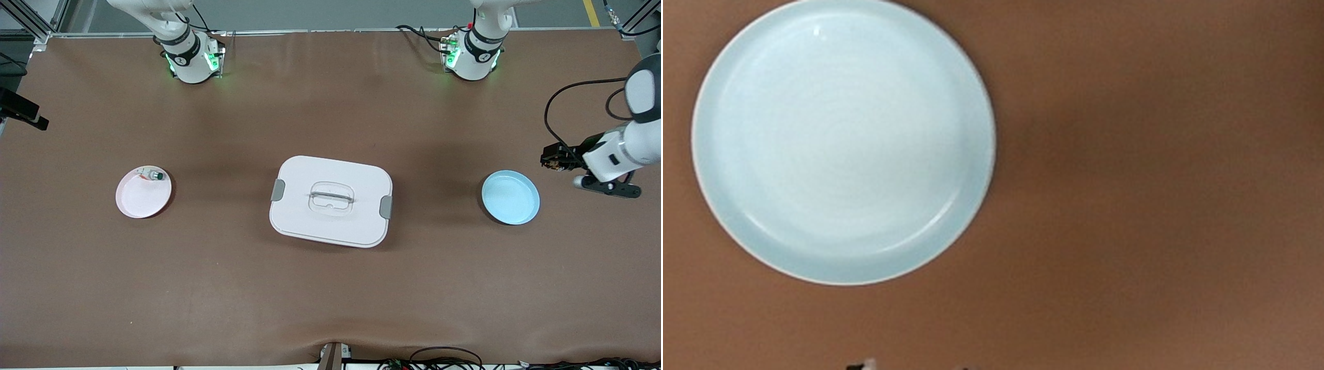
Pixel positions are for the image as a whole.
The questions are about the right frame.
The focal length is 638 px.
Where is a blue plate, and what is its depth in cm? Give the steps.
Pixel: (844, 140)
Opposite edges: (691, 140), (995, 140)
Size in the image = 995 − 691 = 304 px
True size ≈ 18.6 cm
Depth = focal length × true size ÷ size in the image = 638 × 18.6 ÷ 304 = 39.0 cm
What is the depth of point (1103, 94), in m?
0.42
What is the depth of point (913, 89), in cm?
40.1
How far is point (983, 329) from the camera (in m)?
0.48
